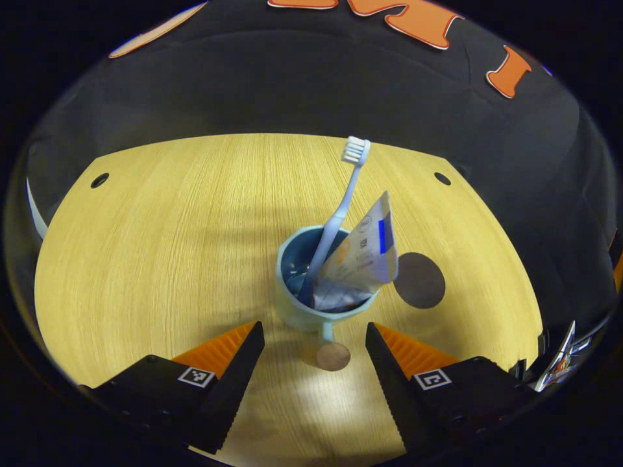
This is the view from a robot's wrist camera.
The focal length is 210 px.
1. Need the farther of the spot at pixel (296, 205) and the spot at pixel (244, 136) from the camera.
The spot at pixel (244, 136)
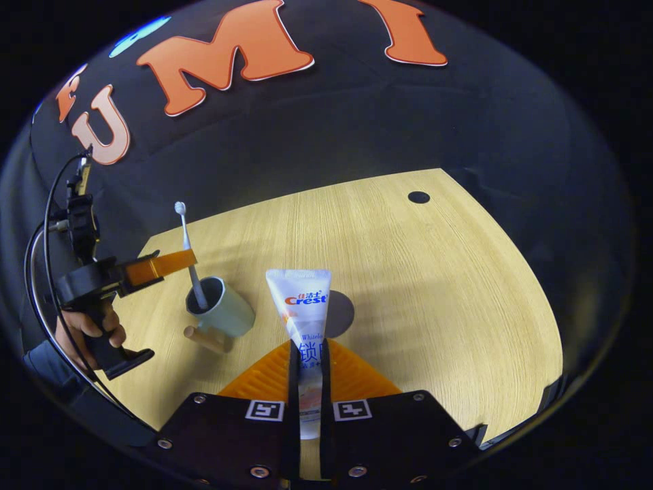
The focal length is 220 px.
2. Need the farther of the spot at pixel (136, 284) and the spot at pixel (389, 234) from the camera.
The spot at pixel (389, 234)
